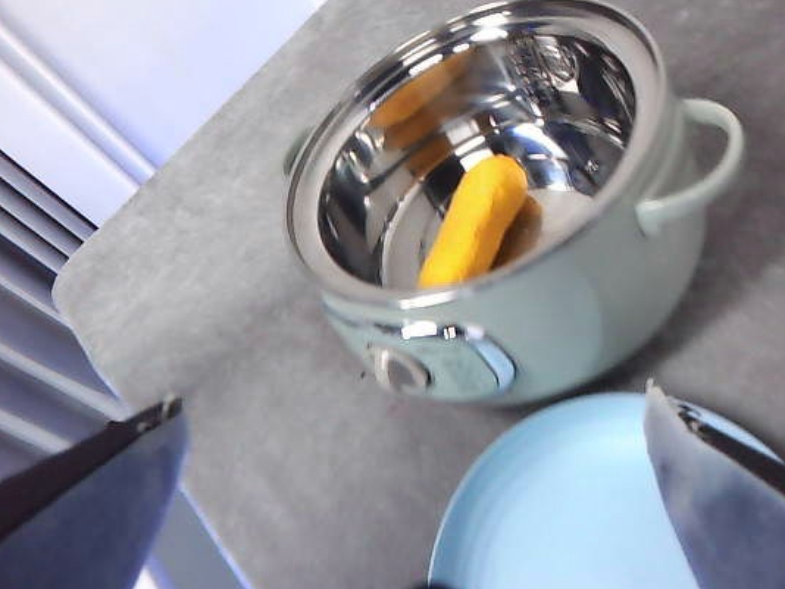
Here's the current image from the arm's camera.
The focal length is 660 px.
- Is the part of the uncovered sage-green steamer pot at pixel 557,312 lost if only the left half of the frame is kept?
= yes
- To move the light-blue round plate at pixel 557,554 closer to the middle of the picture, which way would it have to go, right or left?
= left
